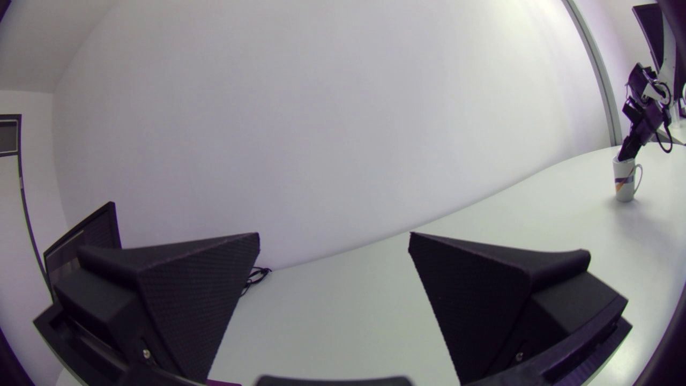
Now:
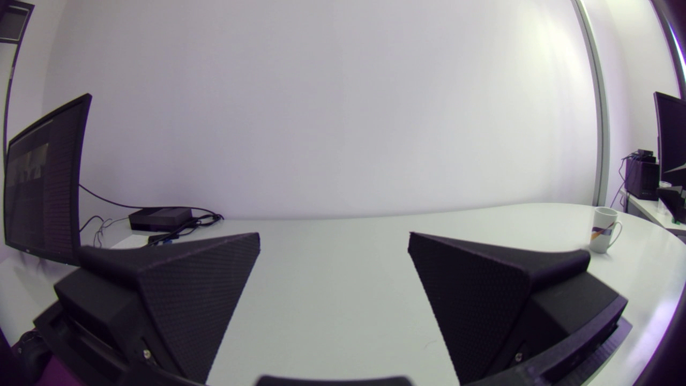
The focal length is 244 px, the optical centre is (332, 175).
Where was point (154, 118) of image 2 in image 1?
[173, 196]
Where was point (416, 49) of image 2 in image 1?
[395, 58]
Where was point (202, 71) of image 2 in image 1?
[204, 142]
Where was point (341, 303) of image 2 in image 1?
[392, 327]
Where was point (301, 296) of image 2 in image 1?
[356, 330]
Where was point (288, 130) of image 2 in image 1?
[301, 175]
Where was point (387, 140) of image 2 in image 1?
[396, 156]
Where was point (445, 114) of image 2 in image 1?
[442, 112]
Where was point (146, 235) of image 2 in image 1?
hidden
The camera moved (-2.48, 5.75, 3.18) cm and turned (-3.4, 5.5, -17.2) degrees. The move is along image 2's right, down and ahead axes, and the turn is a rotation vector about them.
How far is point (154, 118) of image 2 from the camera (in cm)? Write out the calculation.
Same point in image 1: (173, 196)
Lens distortion: too large to triangulate
Depth by eye ~ 77.6 cm
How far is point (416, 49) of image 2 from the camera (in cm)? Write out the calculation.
Same point in image 1: (395, 58)
Lens distortion: too large to triangulate
Depth by eye ~ 71.6 cm
